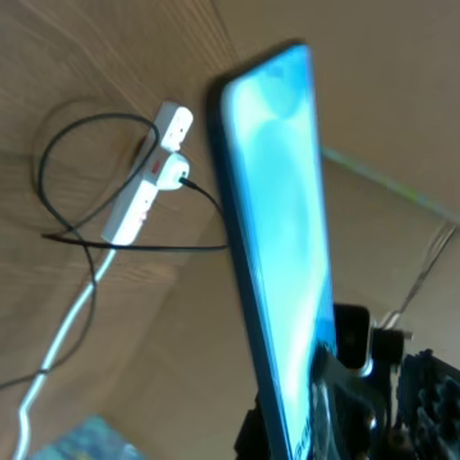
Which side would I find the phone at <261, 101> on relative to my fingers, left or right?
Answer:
Right!
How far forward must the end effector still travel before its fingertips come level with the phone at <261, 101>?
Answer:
Something like 4.9cm.
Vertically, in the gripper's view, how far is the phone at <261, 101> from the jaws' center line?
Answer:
That's 5.4cm up, gripper frame.
